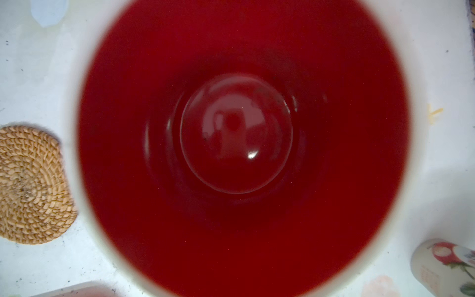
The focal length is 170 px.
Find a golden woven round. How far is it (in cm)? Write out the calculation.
Pixel: (38, 212)
Edge pixels: (38, 130), (38, 243)
Apparent span = 243 - 130 = 113 px
Actual span ~ 10.4 cm
Distance from the camera = focal length * actual span / apparent span = 170 * 10.4 / 113 = 15.6 cm
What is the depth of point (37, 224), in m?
0.161
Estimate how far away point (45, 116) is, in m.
0.156
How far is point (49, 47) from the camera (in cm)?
15.1
